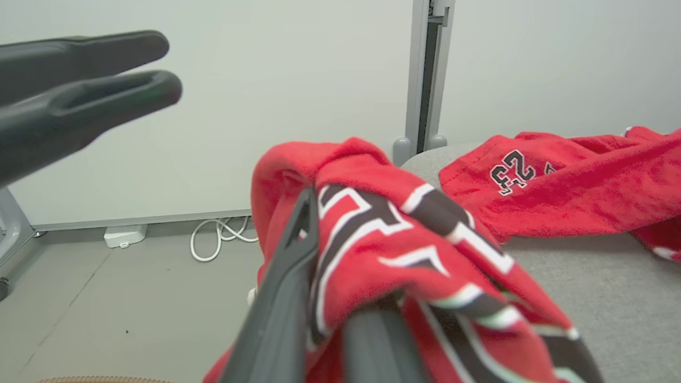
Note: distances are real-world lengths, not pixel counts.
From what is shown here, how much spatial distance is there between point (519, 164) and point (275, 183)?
25.7 centimetres

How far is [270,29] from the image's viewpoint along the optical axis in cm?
60.5

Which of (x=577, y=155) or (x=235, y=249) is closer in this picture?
(x=577, y=155)

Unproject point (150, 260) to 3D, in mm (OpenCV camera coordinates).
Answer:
(-463, 168, 794)

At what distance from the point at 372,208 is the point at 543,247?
0.848ft

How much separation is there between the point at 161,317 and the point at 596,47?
1.031 meters

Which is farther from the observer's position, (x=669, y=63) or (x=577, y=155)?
(x=669, y=63)

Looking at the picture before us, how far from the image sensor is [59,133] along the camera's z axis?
0.243 ft

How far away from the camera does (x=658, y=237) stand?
0.827 ft

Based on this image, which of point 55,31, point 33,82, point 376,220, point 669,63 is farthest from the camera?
point 669,63

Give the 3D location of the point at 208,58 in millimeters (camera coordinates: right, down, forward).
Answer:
(-254, -256, 623)

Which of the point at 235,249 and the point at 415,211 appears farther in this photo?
the point at 235,249

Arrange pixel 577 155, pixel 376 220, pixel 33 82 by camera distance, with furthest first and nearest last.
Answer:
pixel 577 155, pixel 33 82, pixel 376 220

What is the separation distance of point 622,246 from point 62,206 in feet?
3.395

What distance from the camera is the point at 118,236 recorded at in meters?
0.834

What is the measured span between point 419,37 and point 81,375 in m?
0.868

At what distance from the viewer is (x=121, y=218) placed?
0.809m

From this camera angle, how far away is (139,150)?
2.342ft

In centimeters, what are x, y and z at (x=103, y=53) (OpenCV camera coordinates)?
(-8.2, -4.8, 10.9)

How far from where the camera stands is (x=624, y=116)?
75.4 centimetres

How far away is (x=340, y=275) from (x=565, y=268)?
26.3cm

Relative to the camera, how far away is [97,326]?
0.643 metres

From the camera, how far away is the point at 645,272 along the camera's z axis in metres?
0.245
